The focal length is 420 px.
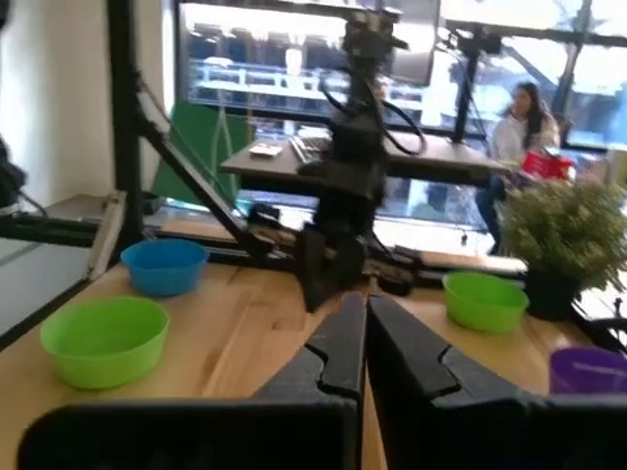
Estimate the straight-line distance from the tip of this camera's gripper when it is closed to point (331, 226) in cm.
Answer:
31.4

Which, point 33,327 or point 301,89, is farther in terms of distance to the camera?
point 301,89

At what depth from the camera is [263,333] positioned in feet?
1.771

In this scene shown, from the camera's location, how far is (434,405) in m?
0.057

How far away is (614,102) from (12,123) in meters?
4.474

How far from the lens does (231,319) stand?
564 millimetres

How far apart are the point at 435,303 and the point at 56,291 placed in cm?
54.8

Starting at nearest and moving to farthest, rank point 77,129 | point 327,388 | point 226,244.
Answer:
point 327,388 → point 226,244 → point 77,129

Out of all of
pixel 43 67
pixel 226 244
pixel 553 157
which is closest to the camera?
pixel 226 244

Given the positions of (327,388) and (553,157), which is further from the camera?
(553,157)

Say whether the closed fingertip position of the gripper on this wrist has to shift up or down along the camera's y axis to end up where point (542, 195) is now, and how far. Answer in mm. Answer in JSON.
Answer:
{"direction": "up", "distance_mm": 75}

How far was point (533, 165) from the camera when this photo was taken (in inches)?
88.09

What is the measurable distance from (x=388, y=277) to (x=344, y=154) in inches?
5.31

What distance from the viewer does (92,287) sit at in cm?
60.7

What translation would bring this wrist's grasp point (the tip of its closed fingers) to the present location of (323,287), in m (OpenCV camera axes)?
(-0.005, 0.031, 0.288)

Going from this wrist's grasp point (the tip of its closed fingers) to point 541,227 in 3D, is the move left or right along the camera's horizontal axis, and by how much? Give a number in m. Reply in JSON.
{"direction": "right", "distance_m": 0.302}

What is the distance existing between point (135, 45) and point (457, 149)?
1052 millimetres

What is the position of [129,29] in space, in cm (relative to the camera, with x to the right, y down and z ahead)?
(-26.3, -29.5, 61.2)

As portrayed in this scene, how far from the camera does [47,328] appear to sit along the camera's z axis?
43.0 cm

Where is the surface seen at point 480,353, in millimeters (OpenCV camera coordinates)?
(215, 152, 536)

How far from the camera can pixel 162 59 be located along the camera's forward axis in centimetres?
316.9

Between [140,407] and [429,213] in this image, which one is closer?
[140,407]

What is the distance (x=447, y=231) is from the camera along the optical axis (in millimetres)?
3392

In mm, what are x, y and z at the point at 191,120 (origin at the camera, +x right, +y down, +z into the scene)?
(-870, -818, 3055)

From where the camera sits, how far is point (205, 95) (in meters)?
3.454

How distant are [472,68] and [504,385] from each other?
5.328 feet

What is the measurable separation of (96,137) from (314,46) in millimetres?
1887
